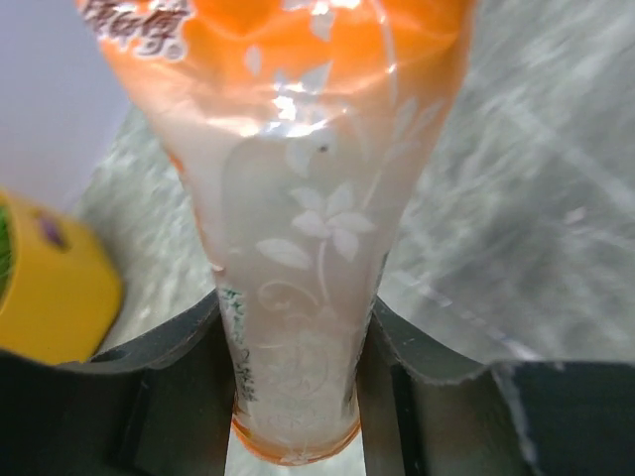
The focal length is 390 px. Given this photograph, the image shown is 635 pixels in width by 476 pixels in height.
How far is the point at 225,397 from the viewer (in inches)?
4.42

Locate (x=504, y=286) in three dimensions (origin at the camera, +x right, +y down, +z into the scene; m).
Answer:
(0.117, 0.028, 0.240)

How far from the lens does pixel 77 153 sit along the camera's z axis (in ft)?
1.835

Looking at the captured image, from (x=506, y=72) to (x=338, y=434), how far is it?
27.2 cm

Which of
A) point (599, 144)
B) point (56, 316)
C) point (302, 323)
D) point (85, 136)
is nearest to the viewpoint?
point (302, 323)

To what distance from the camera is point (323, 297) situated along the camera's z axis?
0.083m

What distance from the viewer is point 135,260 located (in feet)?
1.487

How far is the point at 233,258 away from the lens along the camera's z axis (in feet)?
0.258

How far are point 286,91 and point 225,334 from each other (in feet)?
0.220

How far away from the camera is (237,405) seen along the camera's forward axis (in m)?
0.118

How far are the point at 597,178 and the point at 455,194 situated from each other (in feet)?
0.270

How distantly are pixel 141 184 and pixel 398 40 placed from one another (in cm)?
49.9

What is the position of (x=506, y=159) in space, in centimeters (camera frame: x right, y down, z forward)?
(12.8, -5.5, 26.0)

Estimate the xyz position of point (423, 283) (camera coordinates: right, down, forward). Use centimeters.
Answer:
(7.4, 2.9, 26.7)

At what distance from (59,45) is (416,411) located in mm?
613

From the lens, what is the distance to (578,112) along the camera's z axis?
24.4 cm

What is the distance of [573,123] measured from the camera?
9.59 inches

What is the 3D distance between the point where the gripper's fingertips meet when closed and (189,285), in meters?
0.274

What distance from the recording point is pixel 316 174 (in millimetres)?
64

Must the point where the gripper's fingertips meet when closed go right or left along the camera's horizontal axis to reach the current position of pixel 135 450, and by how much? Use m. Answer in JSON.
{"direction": "left", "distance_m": 0.024}

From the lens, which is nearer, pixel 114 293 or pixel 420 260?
pixel 420 260

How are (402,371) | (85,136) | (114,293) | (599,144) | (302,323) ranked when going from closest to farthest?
(402,371)
(302,323)
(599,144)
(114,293)
(85,136)

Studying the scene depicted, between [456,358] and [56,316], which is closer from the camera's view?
[456,358]

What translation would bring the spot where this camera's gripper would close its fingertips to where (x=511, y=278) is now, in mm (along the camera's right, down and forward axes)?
(127, 6, 90)

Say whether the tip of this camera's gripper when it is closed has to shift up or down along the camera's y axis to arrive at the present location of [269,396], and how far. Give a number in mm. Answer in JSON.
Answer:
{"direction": "down", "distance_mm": 25}

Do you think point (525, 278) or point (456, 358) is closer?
point (456, 358)

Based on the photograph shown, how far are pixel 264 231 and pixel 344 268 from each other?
0.059 ft
